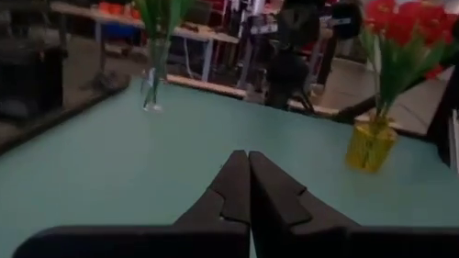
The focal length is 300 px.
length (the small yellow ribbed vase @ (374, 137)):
0.089 meters
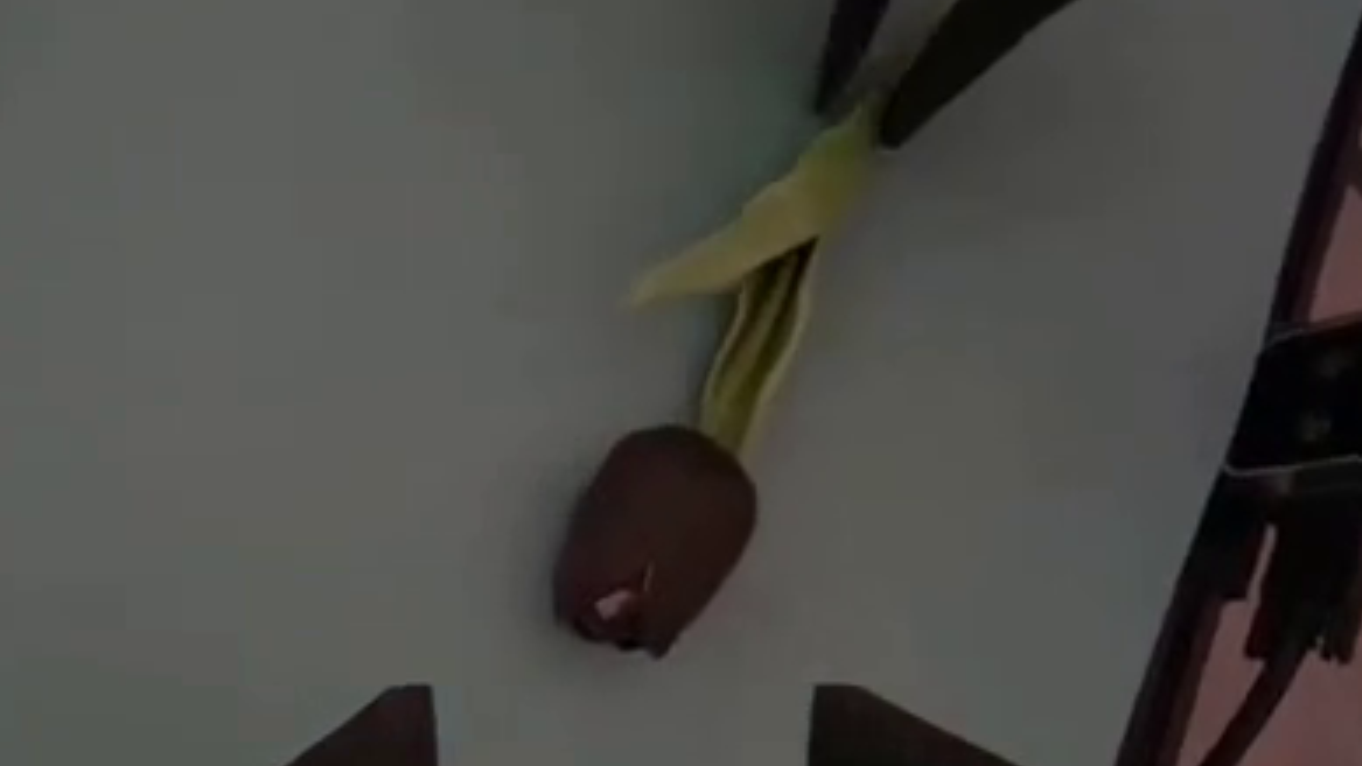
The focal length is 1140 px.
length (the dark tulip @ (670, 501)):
0.049 meters
